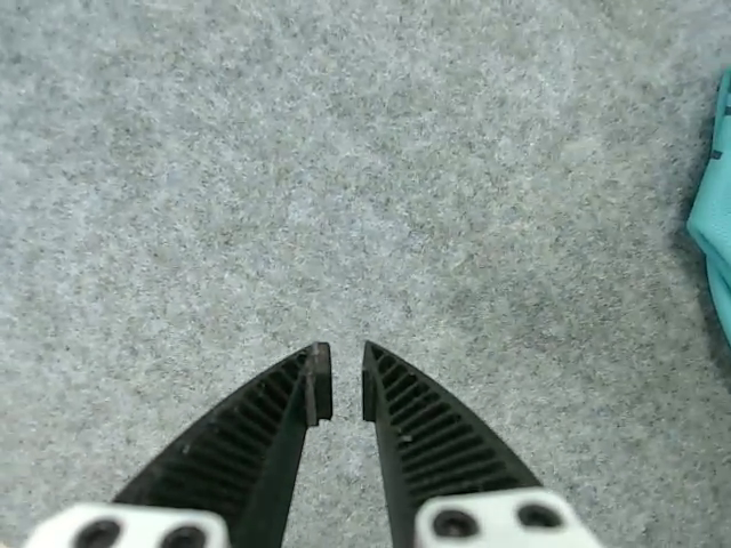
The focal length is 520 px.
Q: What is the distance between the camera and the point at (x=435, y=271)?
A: 18.8 cm
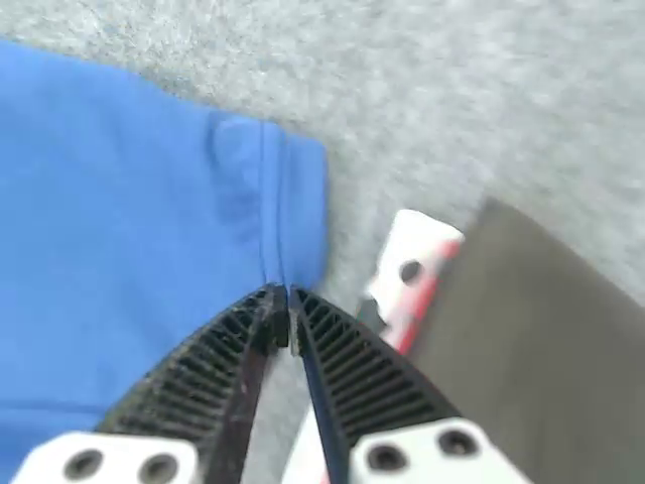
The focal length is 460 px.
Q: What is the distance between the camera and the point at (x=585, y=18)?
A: 19.3 cm
